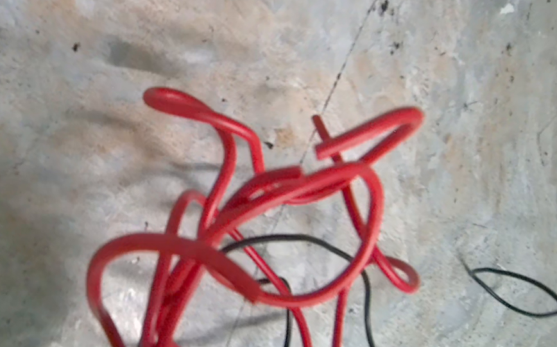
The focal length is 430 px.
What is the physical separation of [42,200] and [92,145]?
0.018 metres

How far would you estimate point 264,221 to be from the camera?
15.0 cm

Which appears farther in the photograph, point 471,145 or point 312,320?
point 471,145

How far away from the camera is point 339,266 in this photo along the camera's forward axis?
17.9cm

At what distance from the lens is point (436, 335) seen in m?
0.232

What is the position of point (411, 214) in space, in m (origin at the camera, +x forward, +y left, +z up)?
(0.206, -0.050, -0.015)

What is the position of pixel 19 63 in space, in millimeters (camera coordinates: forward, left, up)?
(88, 60, 24)

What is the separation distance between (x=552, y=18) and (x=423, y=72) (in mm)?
105

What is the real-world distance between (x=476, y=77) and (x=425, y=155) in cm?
4.6

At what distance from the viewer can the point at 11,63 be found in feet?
0.285

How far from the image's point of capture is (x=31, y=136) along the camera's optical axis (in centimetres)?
9.3

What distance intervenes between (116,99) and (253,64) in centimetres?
4.7

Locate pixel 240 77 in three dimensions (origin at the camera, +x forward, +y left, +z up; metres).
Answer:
(0.135, 0.012, 0.028)

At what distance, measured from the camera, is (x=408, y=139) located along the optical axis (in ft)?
0.650

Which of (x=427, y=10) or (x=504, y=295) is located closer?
(x=427, y=10)

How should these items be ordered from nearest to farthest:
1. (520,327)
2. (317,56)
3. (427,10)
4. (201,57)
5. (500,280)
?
(201,57), (317,56), (427,10), (500,280), (520,327)

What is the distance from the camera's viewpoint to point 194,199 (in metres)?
0.128

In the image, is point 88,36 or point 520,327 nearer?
point 88,36

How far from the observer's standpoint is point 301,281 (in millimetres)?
166

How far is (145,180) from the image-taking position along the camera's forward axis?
0.383ft

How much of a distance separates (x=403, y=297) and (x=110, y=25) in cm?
16.3

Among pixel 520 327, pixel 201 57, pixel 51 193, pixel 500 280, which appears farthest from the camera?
pixel 520 327

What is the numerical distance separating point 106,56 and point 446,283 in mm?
185
